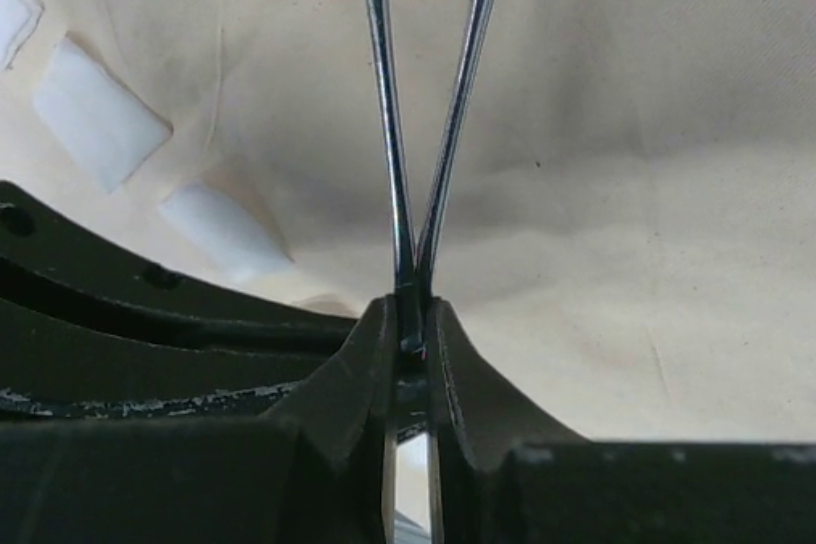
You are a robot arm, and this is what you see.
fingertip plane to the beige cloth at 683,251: 0.6 inches
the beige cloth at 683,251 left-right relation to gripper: right
